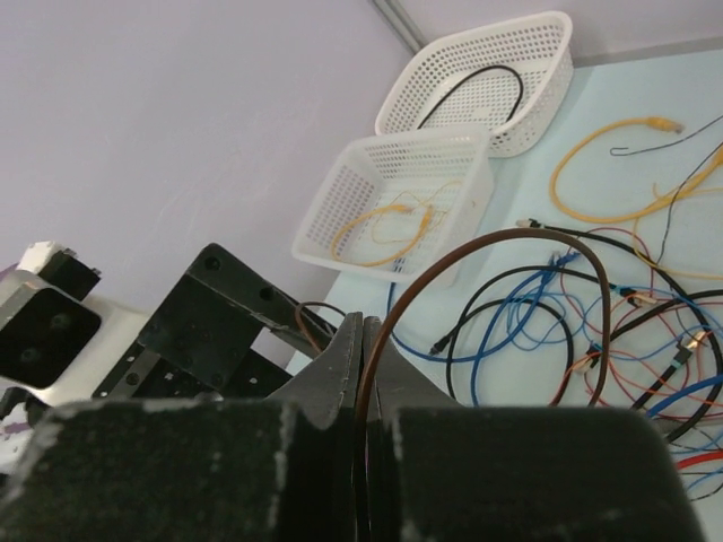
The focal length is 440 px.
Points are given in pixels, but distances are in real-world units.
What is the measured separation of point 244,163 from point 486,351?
506mm

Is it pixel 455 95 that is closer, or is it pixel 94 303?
pixel 94 303

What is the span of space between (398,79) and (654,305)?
640 millimetres

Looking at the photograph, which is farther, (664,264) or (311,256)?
(311,256)

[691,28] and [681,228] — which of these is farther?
[691,28]

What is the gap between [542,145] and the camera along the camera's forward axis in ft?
2.217

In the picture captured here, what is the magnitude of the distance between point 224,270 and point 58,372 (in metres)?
0.089

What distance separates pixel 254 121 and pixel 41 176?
0.326 metres

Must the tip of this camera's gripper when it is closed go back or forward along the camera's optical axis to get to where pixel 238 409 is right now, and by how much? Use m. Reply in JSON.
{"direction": "back", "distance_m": 0.116}

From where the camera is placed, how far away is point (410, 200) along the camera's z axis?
81.6 centimetres

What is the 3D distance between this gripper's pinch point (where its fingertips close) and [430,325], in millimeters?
528

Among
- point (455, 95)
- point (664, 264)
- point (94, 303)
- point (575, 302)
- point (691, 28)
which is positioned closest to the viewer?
point (94, 303)

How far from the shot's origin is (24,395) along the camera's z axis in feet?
0.814

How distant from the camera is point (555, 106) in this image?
0.665m

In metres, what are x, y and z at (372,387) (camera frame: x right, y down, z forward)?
(0.001, 0.022, 0.086)

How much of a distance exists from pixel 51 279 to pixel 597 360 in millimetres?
495

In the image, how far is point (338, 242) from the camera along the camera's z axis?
34.02 inches

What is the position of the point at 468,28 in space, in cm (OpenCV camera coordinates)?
(18.6, -44.8, 80.1)

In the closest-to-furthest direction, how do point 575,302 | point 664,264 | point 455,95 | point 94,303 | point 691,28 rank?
point 94,303 → point 664,264 → point 575,302 → point 691,28 → point 455,95

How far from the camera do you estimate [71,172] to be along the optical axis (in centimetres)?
61.8

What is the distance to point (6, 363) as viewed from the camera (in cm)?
18.7

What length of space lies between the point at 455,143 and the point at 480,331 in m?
0.295

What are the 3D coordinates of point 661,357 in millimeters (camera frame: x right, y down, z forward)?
(300, 85, 444)

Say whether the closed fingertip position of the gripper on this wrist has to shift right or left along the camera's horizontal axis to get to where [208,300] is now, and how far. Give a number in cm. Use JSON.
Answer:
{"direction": "left", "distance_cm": 7.8}

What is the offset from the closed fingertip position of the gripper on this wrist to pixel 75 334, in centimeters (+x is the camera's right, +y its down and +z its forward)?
(-13.7, 1.2, 5.8)

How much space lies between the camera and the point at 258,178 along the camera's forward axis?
2.578ft

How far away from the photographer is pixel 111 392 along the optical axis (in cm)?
21.1
